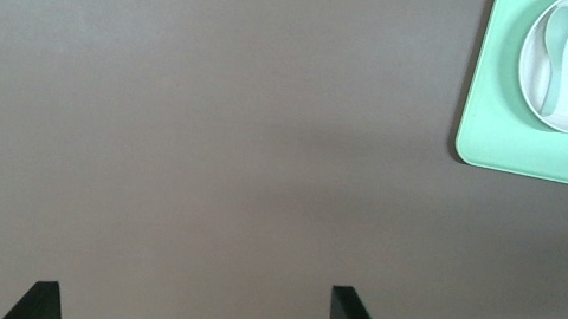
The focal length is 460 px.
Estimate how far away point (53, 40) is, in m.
0.613
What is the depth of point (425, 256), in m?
0.682
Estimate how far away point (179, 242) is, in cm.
66.4
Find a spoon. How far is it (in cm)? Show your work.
Position in the image: (559, 26)
Endpoints: (541, 113), (563, 6)
Size in the image = sqrt((563 - 541)^2 + (113 - 6)^2) = 109 px
Real size: about 14.7 cm
Distance = focal length * real size / size in the image = 460 * 14.7 / 109 = 62.0 cm
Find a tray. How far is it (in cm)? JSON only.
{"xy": [501, 136], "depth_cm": 65.4}
